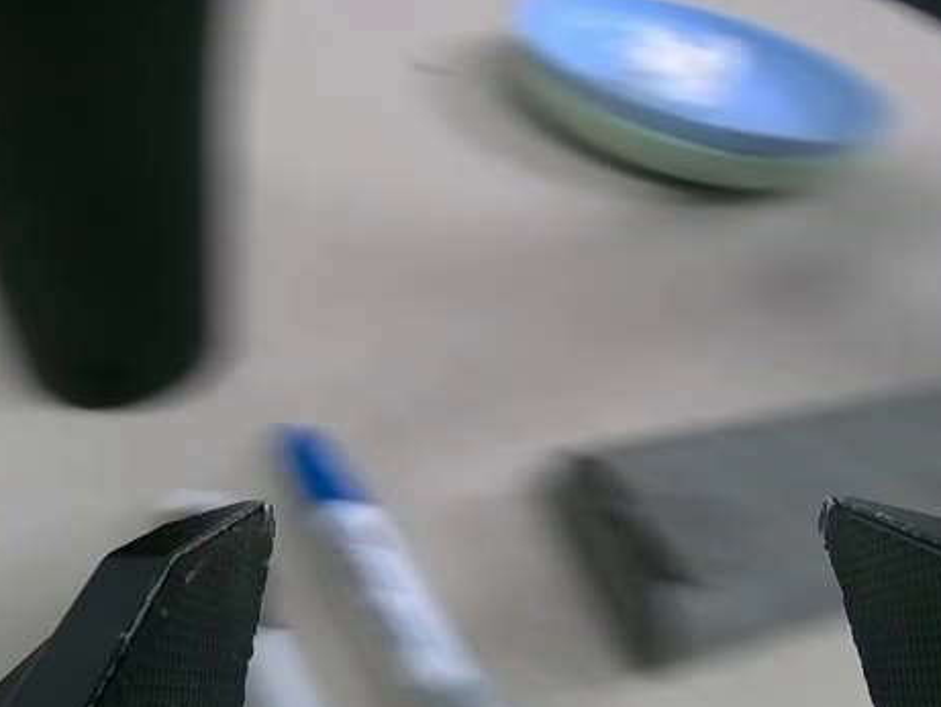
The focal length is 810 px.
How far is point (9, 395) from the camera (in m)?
0.211
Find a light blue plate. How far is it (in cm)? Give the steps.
Pixel: (707, 90)
Endpoints: (513, 23), (886, 130)
Apparent span = sqrt((886 - 513)^2 + (130 - 23)^2) = 388 px
Physical span: about 18.1 cm
Distance = focal length * physical span / apparent span = 810 * 18.1 / 388 = 37.8 cm
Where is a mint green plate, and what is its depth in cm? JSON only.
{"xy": [644, 156], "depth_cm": 34.7}
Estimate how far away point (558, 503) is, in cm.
21.4
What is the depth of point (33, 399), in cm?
21.2
